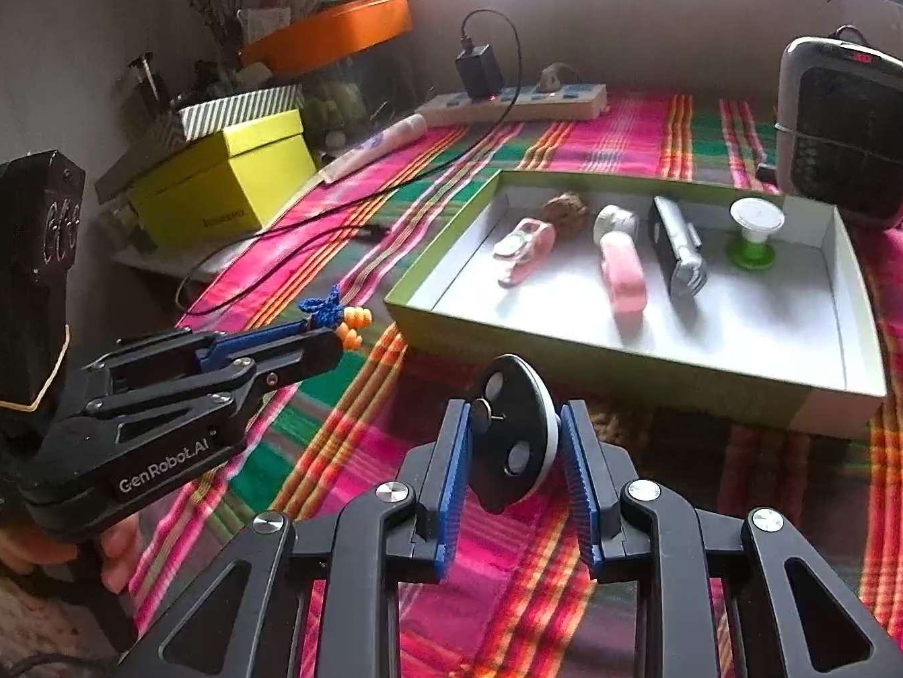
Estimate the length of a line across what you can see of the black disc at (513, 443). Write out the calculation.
Physical size ≈ 4.2 cm
Opposite edges: (512, 505), (516, 356)
Size in the image = √((516 - 512)² + (505 - 356)²) = 149 px
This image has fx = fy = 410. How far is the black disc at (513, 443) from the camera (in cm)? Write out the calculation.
Depth = focal length × physical size / size in the image = 410 × 4.2 / 149 = 11.6 cm
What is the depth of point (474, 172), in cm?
38.3
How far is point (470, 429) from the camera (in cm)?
11.2
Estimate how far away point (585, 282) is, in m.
0.242
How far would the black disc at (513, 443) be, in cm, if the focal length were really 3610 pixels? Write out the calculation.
Depth = focal length × physical size / size in the image = 3610 × 4.2 / 149 = 101.8 cm
